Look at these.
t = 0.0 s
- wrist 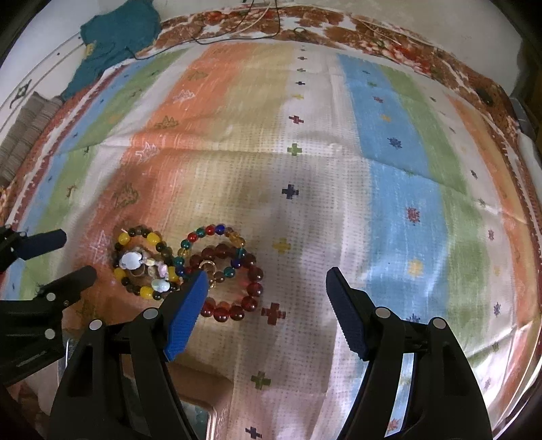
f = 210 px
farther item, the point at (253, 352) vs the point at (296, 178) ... The point at (296, 178).
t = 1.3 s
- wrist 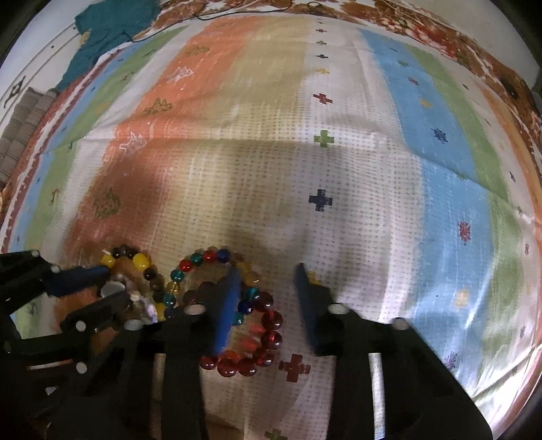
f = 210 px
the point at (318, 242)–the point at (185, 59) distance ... 320mm.
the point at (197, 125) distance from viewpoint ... 172mm.
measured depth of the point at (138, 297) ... 120mm.
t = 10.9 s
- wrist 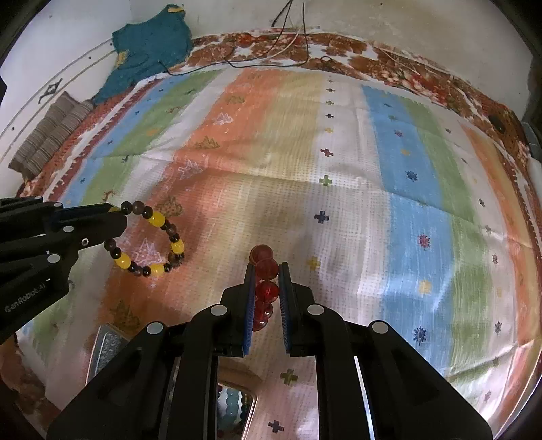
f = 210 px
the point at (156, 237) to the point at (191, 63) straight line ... 692mm.
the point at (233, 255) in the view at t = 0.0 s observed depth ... 176mm.
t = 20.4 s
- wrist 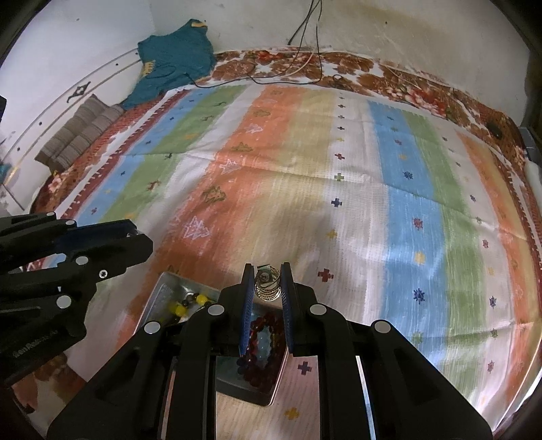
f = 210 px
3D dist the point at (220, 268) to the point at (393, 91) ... 789mm.
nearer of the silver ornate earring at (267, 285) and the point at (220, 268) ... The silver ornate earring at (267, 285).
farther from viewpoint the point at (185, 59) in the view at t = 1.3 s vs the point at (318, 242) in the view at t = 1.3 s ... The point at (185, 59) in the view at t = 1.3 s.
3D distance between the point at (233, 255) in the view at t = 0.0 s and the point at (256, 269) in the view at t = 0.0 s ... 23mm.
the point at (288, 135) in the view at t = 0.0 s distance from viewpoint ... 232mm.
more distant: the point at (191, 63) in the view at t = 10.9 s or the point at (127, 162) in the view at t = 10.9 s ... The point at (191, 63) in the view at t = 10.9 s.
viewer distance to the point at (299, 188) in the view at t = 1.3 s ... 144mm.
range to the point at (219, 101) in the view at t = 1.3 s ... 183mm.
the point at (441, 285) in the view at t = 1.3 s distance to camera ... 114mm.
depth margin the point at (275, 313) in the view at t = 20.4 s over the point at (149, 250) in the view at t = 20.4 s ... 96mm.
